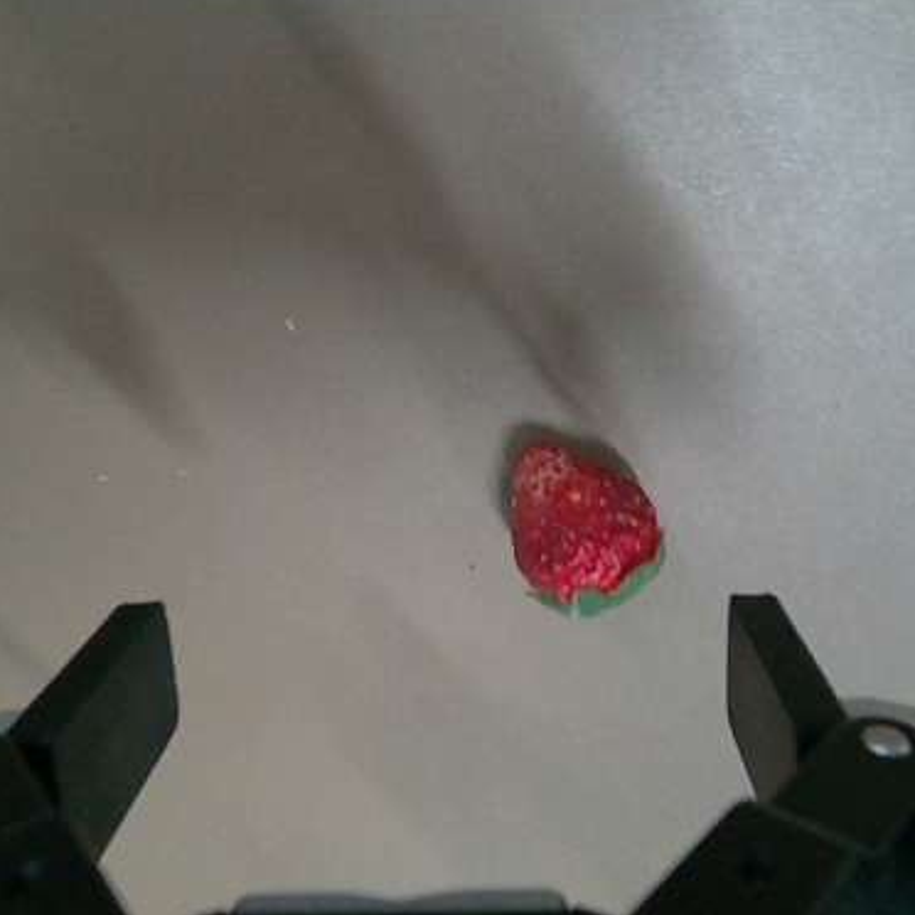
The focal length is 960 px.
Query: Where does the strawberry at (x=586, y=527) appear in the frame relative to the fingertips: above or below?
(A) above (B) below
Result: (A)
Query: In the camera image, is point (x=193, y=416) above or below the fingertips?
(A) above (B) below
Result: (A)
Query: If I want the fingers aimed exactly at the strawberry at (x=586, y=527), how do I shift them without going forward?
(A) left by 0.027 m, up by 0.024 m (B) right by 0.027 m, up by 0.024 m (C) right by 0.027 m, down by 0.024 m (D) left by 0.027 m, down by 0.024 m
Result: (B)
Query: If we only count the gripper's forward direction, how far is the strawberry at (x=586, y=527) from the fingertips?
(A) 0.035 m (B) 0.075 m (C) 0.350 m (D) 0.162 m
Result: (A)
